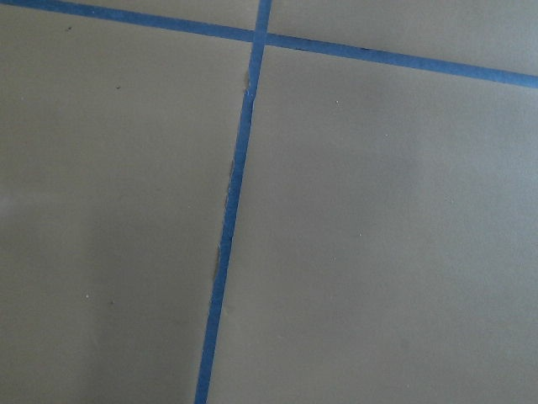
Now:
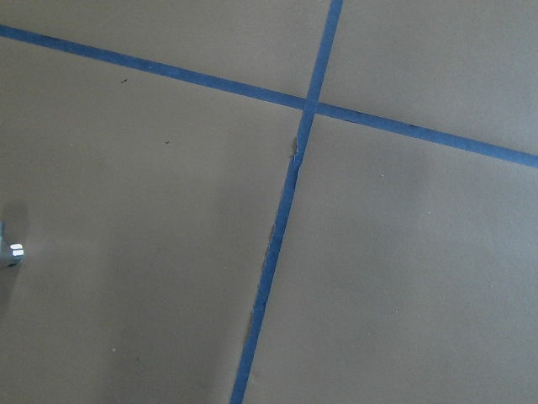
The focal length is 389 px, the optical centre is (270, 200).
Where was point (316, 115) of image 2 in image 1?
[266, 47]
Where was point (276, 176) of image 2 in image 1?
[231, 112]
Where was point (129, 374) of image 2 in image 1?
[105, 317]
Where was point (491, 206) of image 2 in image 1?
[447, 123]
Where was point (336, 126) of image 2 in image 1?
[287, 56]
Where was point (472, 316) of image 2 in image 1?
[435, 233]
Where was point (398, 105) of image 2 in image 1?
[347, 29]
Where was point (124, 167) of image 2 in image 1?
[78, 116]
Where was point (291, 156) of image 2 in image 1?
[244, 91]
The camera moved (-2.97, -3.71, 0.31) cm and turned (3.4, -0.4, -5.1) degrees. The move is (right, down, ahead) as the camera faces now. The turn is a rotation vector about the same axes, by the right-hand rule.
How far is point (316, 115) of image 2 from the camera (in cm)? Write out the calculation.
Match in image 1: (266, 47)
Lens distortion: small
Without the rotation = (266, 47) rotated by (-3.4, 0.4, 5.1) degrees = (281, 73)
Disparity in y = 73 - 115 = -42 px
Pixels from centre = 73 - 200 = -127 px
Depth = (focal length × move down - pixels from centre × move ahead) / disparity = (389 × (-3.71) - (-127) × 0.31) / (-42) = (-1443.19 - (-39.37)) / (-42) = -1403.82 / (-42) = 33.4 cm
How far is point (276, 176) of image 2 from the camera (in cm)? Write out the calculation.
Match in image 1: (231, 112)
Lens distortion: small
Without the rotation = (231, 112) rotated by (-3.4, 0.4, 5.1) degrees = (241, 133)
Disparity in y = 133 - 176 = -43 px
Pixels from centre = 133 - 200 = -67 px
Depth = (focal length × move down - pixels from centre × move ahead) / disparity = (389 × (-3.71) - (-67) × 0.31) / (-43) = (-1443.19 - (-20.77)) / (-43) = -1422.42 / (-43) = 33.1 cm
